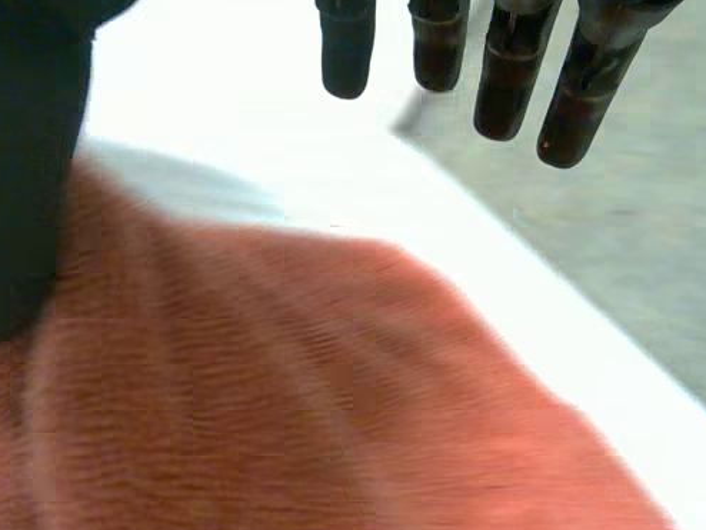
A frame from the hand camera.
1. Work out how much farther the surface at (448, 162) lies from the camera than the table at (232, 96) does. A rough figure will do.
about 24 centimetres
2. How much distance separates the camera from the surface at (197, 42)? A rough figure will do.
about 64 centimetres
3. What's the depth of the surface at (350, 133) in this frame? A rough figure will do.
about 71 centimetres
